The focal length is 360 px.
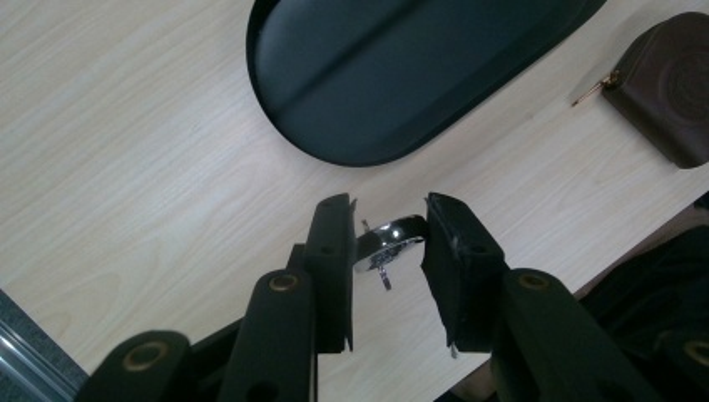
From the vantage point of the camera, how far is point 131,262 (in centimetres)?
27.6

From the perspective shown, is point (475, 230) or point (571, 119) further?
point (571, 119)

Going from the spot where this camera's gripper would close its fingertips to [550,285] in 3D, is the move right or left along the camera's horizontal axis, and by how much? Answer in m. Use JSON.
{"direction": "right", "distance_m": 0.028}

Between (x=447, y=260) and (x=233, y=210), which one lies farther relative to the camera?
(x=233, y=210)

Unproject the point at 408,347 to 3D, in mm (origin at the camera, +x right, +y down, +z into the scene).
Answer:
(46, 124, 307)

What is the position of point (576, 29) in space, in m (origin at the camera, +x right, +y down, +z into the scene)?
(0.172, -0.134, 0.280)

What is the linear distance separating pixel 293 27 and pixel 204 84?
77 mm

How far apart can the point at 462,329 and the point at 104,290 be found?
0.969 ft

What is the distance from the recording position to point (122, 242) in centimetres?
27.4

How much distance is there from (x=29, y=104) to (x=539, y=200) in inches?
15.44

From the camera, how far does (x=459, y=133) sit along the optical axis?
0.941 ft

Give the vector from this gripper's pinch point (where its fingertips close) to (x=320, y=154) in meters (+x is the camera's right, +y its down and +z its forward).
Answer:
(-0.036, -0.043, 0.164)

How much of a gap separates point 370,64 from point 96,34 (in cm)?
19.5

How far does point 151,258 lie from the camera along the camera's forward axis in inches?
10.92

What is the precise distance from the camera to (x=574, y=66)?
0.288 meters

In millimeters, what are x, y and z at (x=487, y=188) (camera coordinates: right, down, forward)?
(108, -10, 295)

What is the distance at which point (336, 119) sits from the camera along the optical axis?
0.277 m

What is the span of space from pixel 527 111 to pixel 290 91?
188 mm

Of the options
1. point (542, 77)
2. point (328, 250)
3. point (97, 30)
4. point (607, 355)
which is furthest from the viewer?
point (542, 77)

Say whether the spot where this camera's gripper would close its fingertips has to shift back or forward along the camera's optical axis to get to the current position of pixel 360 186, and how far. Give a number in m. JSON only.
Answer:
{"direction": "forward", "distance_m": 0.172}

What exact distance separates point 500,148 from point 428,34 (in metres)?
0.105

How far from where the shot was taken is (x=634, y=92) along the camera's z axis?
271mm

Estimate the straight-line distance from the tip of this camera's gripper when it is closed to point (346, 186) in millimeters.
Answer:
172

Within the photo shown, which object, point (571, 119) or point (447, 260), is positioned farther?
point (571, 119)

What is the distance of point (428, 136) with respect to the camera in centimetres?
28.2

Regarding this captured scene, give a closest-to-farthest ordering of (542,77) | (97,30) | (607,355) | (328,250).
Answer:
(607,355) < (328,250) < (97,30) < (542,77)

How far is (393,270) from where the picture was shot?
0.296 metres
